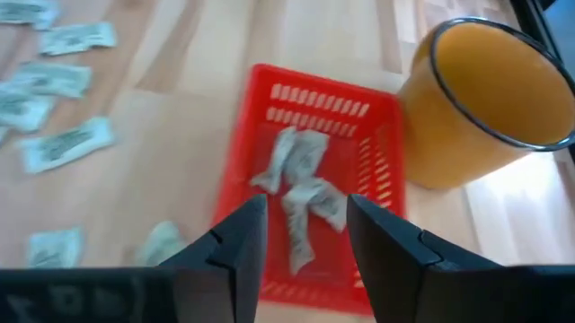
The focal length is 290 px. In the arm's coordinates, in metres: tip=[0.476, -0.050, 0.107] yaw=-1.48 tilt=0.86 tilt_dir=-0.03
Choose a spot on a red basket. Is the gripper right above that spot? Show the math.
Red basket: pixel (336, 255)
Going straight down, the gripper lands at: (278, 258)
Offset right in the image ≈ 0.043 m
Offset up in the image ≈ 0.004 m
Image right, in the arm's axes = (cos(yaw), sin(yaw)) = (cos(-1.48), sin(-1.48)) = (0.091, -0.996)
Image up, in the arm's axes = (-sin(yaw), cos(yaw)) = (0.996, 0.091)
Move = offset right × image right + offset up × image up = 0.043 × (0.091, -0.996) + 0.004 × (0.996, 0.091) = (0.008, -0.042) m
Goal = tip + move = (0.476, -0.050) + (0.008, -0.042) = (0.484, -0.092) m
Distance to move = √(0.008² + (-0.042)²) = 0.043 m
Lined up (within 0.02 m)? 0.043 ≥ 0.02, so no
